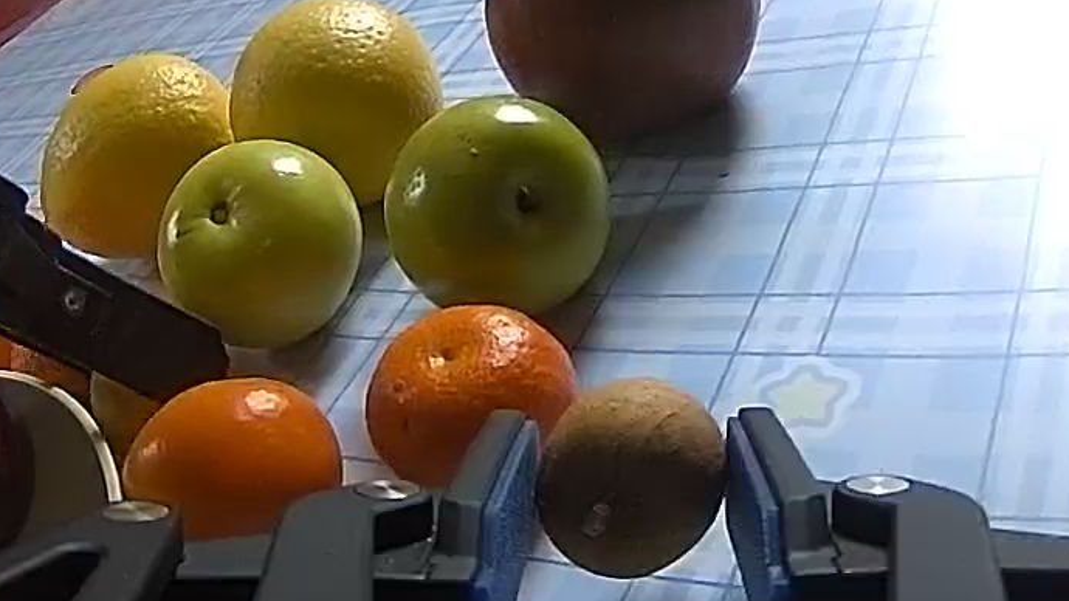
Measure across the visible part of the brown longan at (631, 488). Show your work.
True size ≈ 2.4 cm
Opposite edges: (631, 378), (631, 578)
Size in the image = 578 − 378 = 200 px
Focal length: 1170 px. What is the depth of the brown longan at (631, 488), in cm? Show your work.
Distance from the camera = focal length × true size ÷ size in the image = 1170 × 2.4 ÷ 200 = 14.0 cm
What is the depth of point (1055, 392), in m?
0.19
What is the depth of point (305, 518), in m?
0.09
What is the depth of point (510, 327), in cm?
20.2
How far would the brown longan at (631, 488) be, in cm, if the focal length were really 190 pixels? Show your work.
Distance from the camera = focal length × true size ÷ size in the image = 190 × 2.4 ÷ 200 = 2.3 cm
